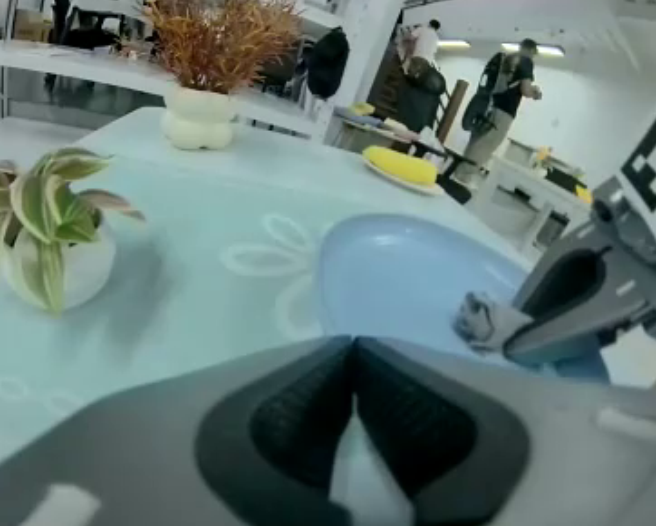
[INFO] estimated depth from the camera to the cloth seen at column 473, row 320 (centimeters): 17.2
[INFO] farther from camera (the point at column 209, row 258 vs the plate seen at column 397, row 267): plate seen at column 397, row 267
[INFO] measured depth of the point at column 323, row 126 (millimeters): 995
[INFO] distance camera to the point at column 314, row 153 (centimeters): 48.9
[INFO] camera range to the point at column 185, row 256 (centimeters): 18.8
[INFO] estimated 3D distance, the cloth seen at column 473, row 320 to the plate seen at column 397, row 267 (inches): 3.6
